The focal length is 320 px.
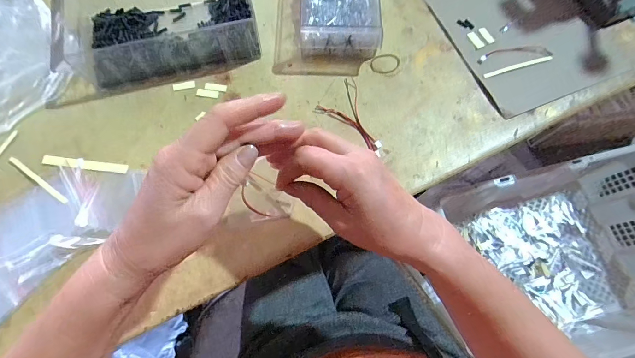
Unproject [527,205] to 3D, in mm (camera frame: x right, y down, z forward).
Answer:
(541, 67, 814)

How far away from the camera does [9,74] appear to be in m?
0.410

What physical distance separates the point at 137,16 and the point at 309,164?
0.383 m

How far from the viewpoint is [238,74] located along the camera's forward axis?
419mm

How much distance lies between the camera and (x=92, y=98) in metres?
0.411

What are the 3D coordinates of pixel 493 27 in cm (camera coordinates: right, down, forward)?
(24.6, -21.1, 44.1)

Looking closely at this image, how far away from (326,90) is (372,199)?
0.765ft

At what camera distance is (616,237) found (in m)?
0.753

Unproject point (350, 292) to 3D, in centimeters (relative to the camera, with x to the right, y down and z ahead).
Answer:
(6.2, 21.0, 58.5)

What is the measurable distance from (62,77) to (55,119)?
5.8 cm

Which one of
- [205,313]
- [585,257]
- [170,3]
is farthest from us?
[205,313]

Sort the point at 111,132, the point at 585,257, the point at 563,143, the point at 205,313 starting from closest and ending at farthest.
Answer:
the point at 111,132, the point at 585,257, the point at 205,313, the point at 563,143

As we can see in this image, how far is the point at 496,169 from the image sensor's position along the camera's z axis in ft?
3.050

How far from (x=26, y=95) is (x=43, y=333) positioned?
35.2 centimetres

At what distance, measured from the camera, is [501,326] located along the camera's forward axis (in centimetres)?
25.8

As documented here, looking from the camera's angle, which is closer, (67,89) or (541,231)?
(67,89)

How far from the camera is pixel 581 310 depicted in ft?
2.298

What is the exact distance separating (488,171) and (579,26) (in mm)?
566

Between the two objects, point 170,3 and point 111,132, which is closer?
point 111,132

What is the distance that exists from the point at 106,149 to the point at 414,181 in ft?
1.230

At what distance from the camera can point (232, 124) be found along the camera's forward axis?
8.06 inches

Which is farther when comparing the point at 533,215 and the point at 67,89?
the point at 533,215

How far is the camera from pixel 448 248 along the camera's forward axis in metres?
0.244
